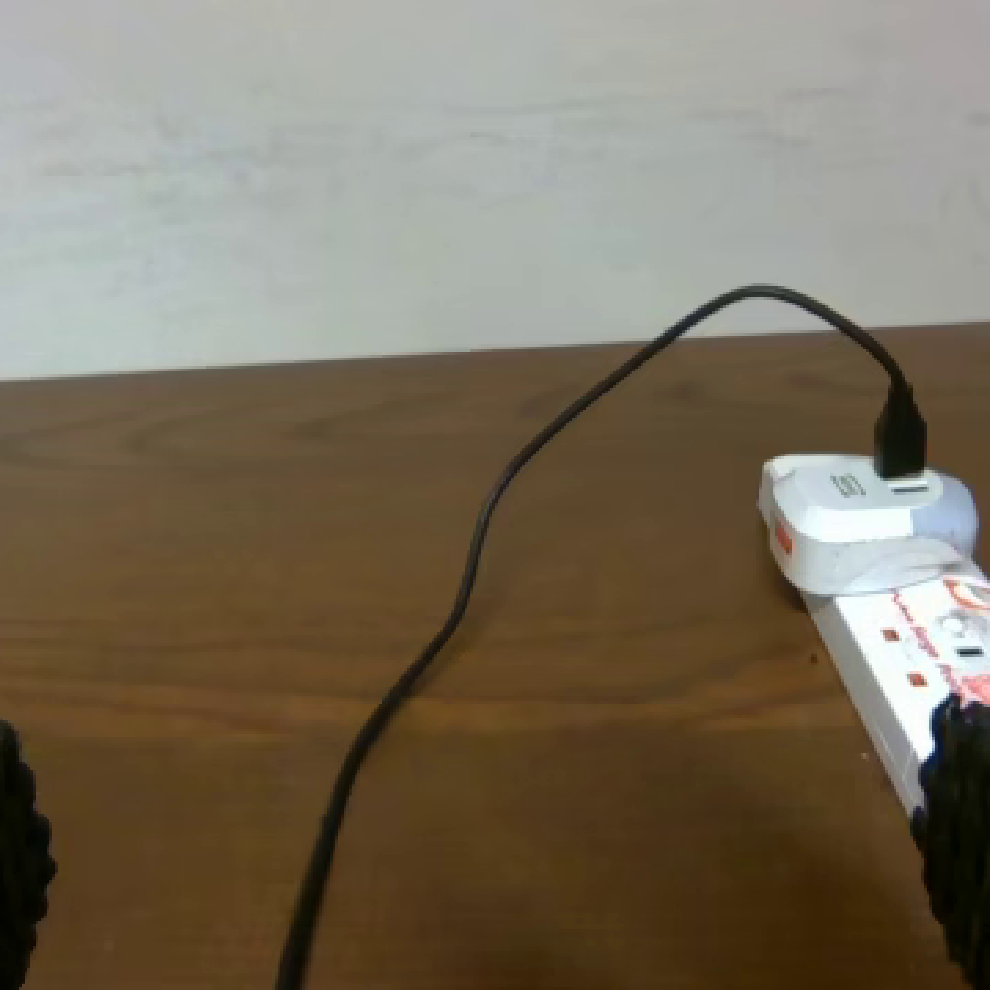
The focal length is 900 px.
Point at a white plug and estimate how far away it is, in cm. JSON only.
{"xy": [870, 534], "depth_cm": 31.7}
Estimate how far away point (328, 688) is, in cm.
34.4
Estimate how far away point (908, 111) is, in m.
0.515
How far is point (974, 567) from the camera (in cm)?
33.9
